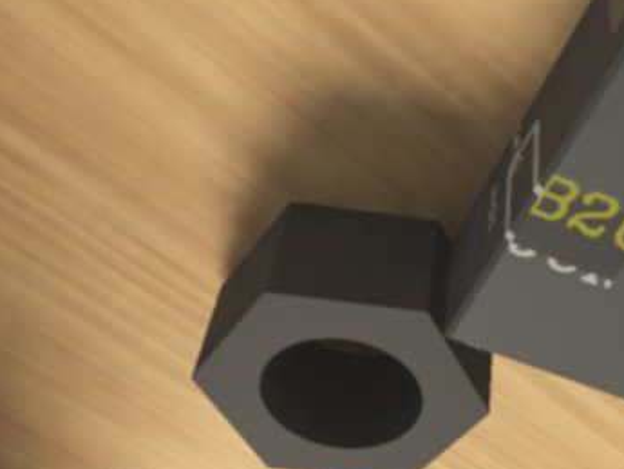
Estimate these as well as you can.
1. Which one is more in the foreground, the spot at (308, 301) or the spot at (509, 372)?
The spot at (308, 301)
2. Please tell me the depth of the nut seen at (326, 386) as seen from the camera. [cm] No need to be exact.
18 cm
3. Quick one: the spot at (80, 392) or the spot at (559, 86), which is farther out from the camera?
The spot at (80, 392)
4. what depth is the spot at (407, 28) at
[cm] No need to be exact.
15 cm
